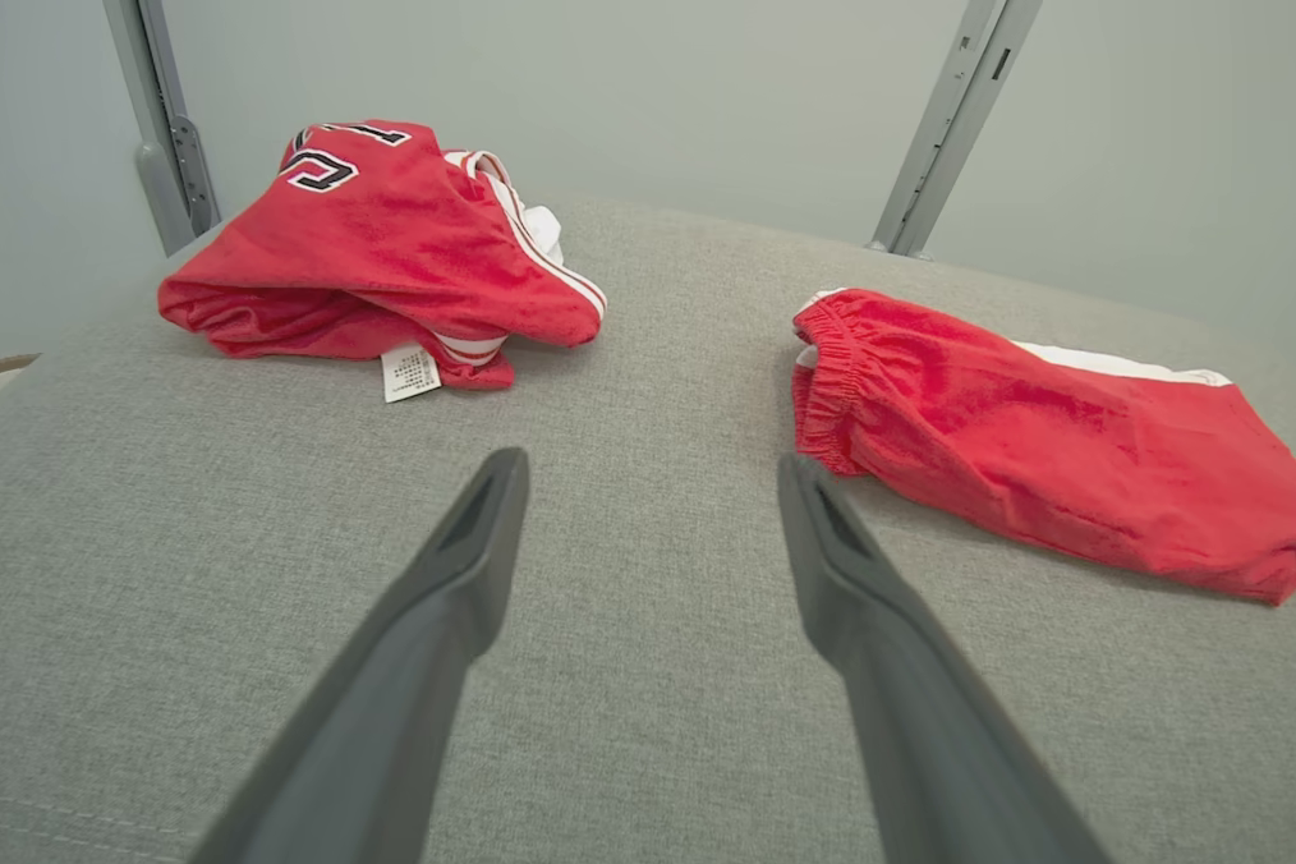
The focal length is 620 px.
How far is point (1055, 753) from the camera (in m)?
0.223
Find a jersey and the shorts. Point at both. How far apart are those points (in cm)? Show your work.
Jersey: at (380, 248), depth ≈ 26.9 cm
Shorts: at (1043, 433), depth ≈ 27.4 cm
Offset in the image plane ≈ 30.3 cm
Depth offset = 27.4 - 26.9 = 0.5 cm
Distance = sqrt(offset in the image plane^2 + depth offset^2) = sqrt(30.3^2 + 0.5^2) = 30.3 cm
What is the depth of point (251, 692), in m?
0.198
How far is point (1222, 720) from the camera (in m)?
0.239
